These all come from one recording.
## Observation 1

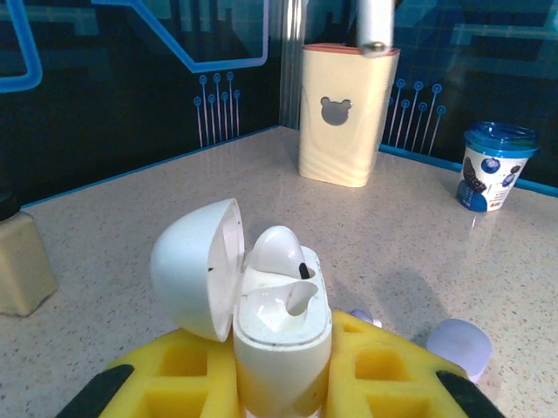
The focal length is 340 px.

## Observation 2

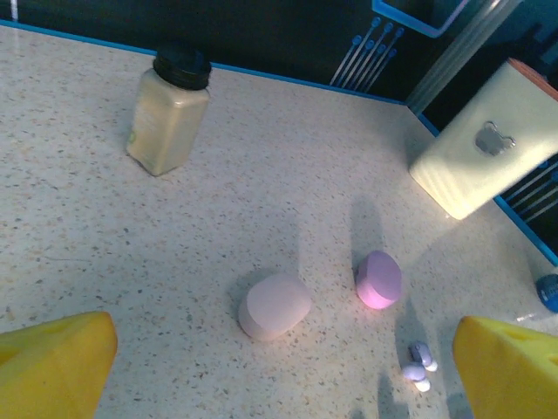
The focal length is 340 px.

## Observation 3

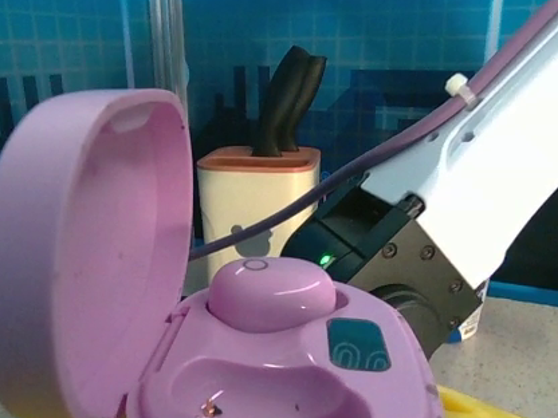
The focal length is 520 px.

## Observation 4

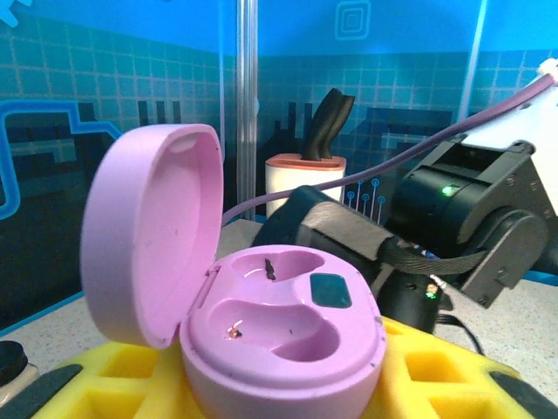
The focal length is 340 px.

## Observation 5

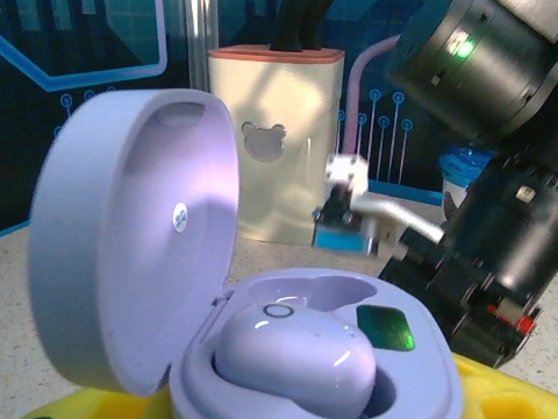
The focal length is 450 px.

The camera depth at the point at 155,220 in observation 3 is 92mm.
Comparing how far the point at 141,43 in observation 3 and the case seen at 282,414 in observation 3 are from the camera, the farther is the point at 141,43 in observation 3.
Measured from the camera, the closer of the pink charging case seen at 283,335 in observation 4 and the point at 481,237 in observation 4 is the pink charging case seen at 283,335 in observation 4.
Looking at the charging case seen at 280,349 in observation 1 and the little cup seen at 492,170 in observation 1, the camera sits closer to the charging case.
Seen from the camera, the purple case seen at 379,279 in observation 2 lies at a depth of 319mm.
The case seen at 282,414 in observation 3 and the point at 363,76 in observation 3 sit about 749mm from each other.
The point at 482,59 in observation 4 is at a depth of 636mm.
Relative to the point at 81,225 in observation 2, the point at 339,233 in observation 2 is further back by 130mm.
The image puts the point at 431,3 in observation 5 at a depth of 207mm.
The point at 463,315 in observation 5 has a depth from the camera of 185mm.
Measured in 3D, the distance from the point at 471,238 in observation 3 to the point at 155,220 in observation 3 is 158mm.
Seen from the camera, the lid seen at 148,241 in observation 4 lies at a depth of 63mm.
